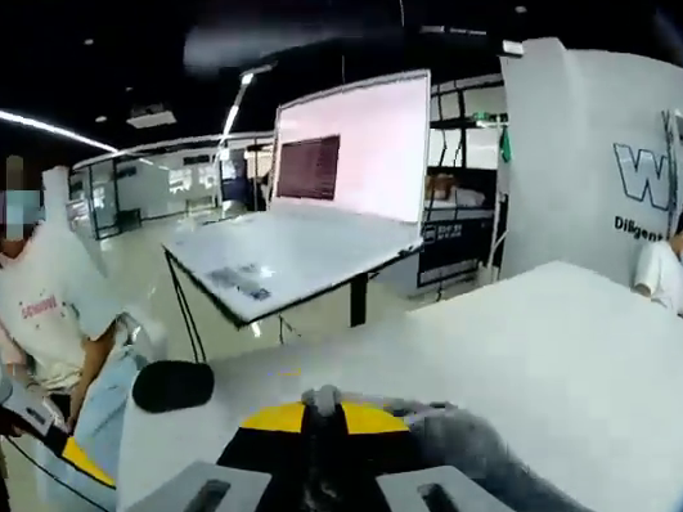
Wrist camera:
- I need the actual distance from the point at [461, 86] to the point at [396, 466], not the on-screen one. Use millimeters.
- 4358 mm
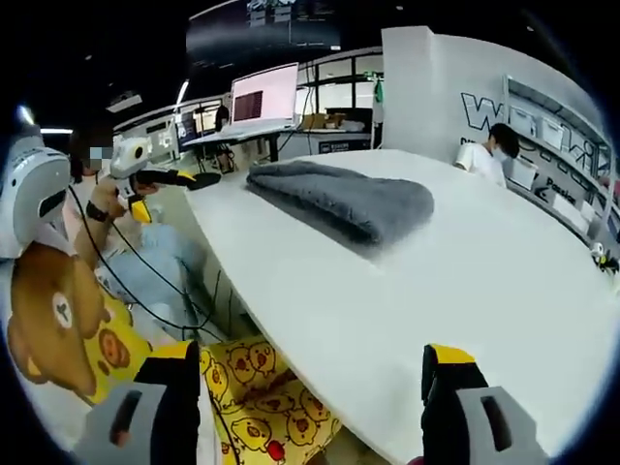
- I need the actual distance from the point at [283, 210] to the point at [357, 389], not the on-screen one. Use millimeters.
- 282 mm
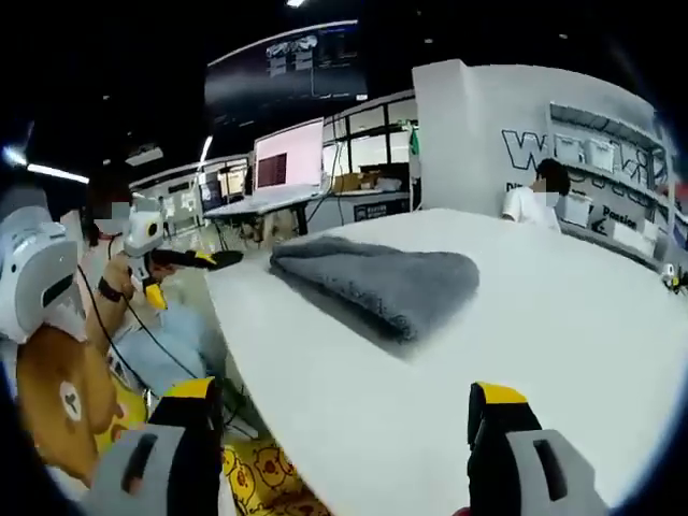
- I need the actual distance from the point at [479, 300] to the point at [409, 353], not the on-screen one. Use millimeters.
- 154 mm
